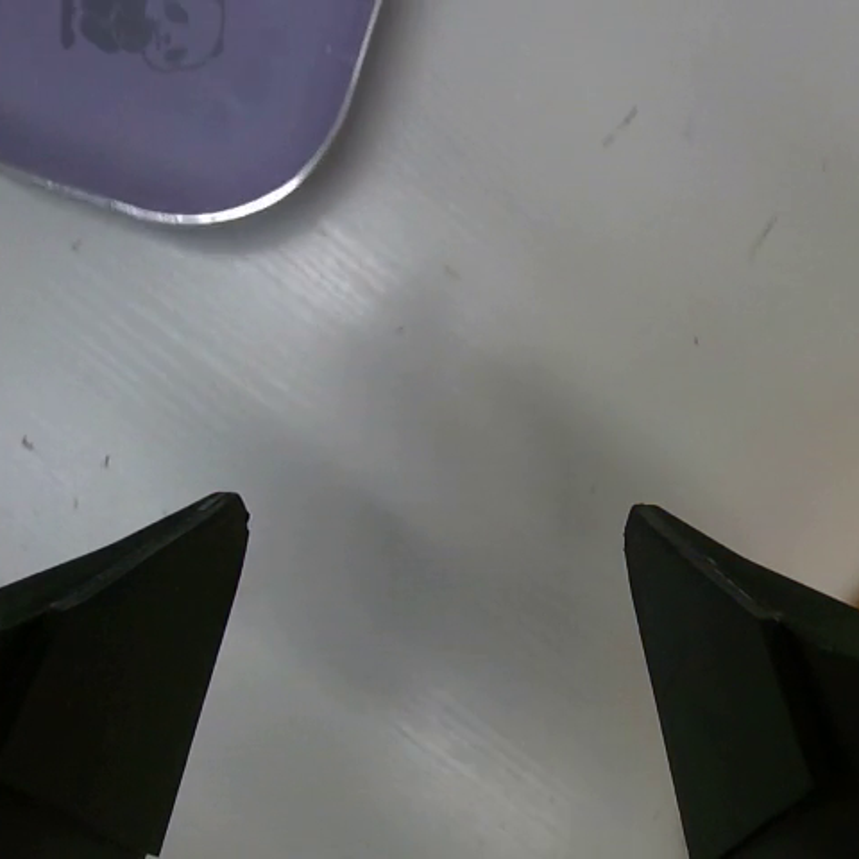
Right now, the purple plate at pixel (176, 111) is 6.4 in from the gripper tips.
